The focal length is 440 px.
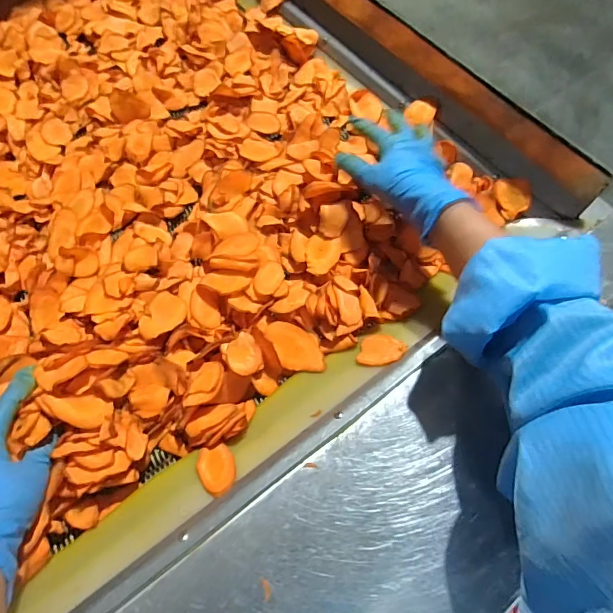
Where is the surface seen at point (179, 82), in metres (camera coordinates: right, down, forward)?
(-0.181, -0.320, 0.632)

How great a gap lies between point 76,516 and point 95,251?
28.0 centimetres

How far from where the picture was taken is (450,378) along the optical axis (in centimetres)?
41.4

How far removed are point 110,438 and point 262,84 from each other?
49.8 centimetres

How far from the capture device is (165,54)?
0.640 m

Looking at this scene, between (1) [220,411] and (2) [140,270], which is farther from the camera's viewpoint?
(2) [140,270]

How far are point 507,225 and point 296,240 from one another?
0.259 m

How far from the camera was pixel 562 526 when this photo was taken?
0.767 feet

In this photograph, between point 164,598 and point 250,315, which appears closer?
point 164,598

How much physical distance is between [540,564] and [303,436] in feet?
0.653

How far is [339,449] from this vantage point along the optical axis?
38.6cm

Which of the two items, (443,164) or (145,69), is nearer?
(443,164)

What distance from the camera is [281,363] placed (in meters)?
0.446

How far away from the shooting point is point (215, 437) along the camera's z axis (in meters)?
0.409

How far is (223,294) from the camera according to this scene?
468 millimetres

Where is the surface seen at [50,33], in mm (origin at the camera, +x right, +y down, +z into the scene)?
(-385, -409, 665)

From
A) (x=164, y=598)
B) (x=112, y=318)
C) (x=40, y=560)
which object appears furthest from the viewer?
(x=112, y=318)

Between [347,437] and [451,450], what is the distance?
91mm

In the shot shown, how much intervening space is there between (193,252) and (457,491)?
1.167 feet

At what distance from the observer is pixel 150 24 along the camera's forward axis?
695 mm

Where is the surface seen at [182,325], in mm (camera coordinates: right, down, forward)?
(-128, 20, 456)

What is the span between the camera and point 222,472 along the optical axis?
387 mm

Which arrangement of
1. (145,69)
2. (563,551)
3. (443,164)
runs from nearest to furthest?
(563,551)
(443,164)
(145,69)
